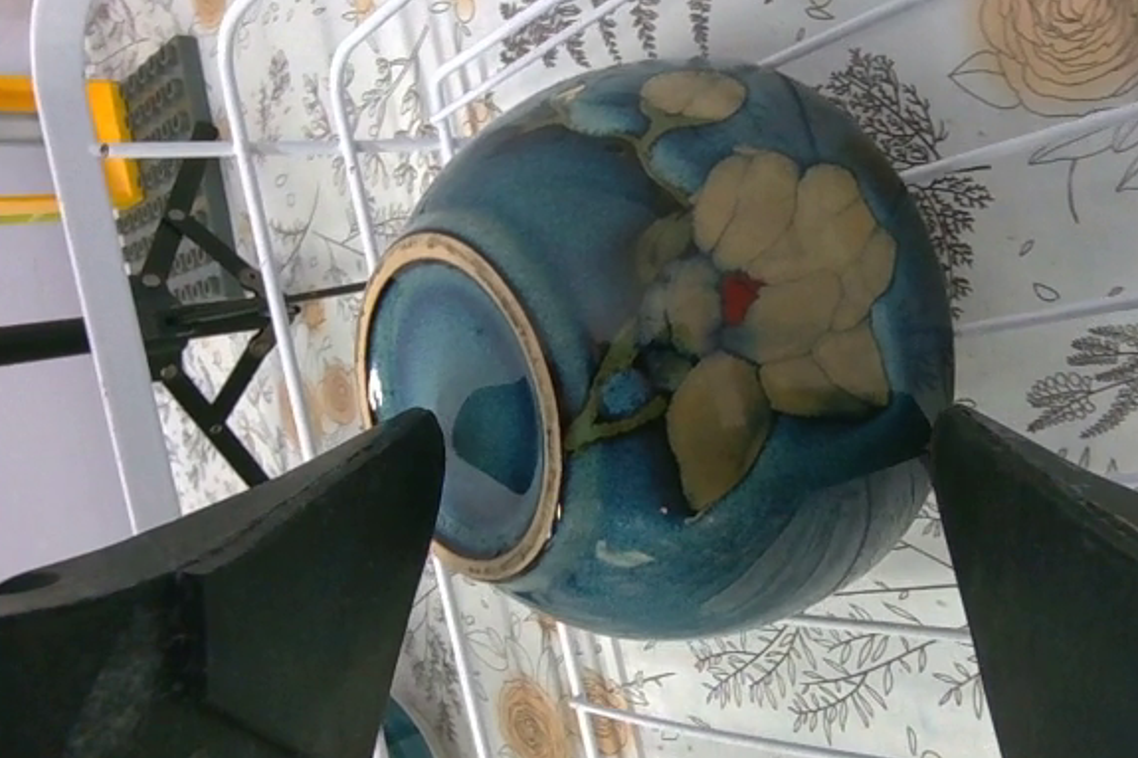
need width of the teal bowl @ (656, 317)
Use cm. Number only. 9.0
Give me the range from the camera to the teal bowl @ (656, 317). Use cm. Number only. 12.8
